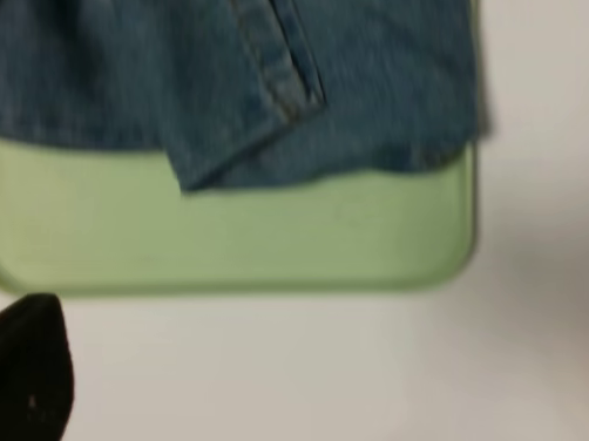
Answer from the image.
Determine if the tray @ (246, 242) is positioned left of the end effector.
yes
Work out how far left or right the shorts @ (282, 31) is from the claw.
2.6cm to the left
I need the approach-axis distance from the fingertips to the shorts @ (282, 31).
22.2cm
